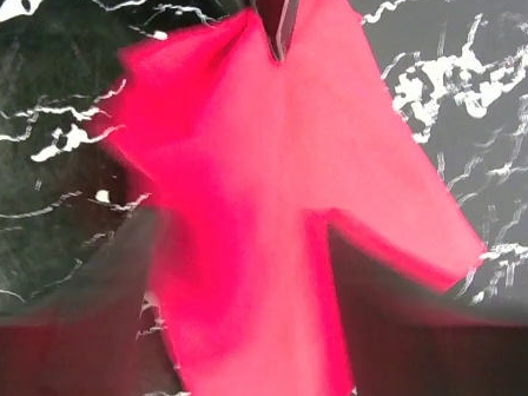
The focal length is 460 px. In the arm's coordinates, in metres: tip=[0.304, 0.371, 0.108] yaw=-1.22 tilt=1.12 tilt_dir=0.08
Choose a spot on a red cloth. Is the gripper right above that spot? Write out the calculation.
Red cloth: at (258, 151)
Spot straight below the gripper: (147, 228)
Error right in the picture ≈ 0.051 m
Error up in the picture ≈ 0.040 m
Picture right, in the arm's axes = (cos(yaw), sin(yaw)) = (cos(-1.22), sin(-1.22)) = (0.344, -0.939)
Picture up, in the arm's axes = (-sin(yaw), cos(yaw)) = (0.939, 0.344)
Move = error right × picture right + error up × picture up = 0.051 × (0.344, -0.939) + 0.040 × (0.939, 0.344) = (0.055, -0.034) m
New position = tip + move = (0.304, 0.371) + (0.055, -0.034) = (0.359, 0.337) m
Length of the move = √(0.055² + (-0.034)²) = 0.065 m
Lined up (within 0.02 m)? 0.065 ≥ 0.02, so no
